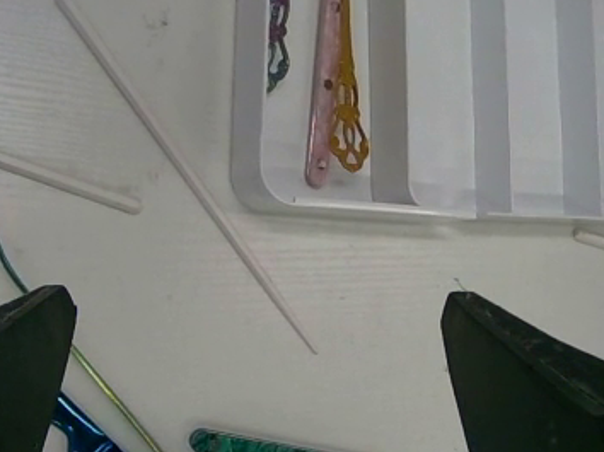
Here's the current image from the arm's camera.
How far away from the viewer does the surface at (67, 17) sit?

It's roughly 325 millimeters from the lens.

How much distance separates the camera from the surface at (521, 207)?

Roughly 448 millimeters from the viewpoint.

How far from the camera would you say the surface at (290, 89) is?

Around 376 millimeters.

Report the depth value at the surface at (224, 28).

I'd say 363 millimeters.

What's the camera depth reading for the surface at (190, 29)?

Close to 354 millimeters.

What distance separates the surface at (311, 446) from the camera?

It's about 371 millimeters away.

Does the surface at (5, 234) sit beyond the 700 millimeters mark from the camera?

No.

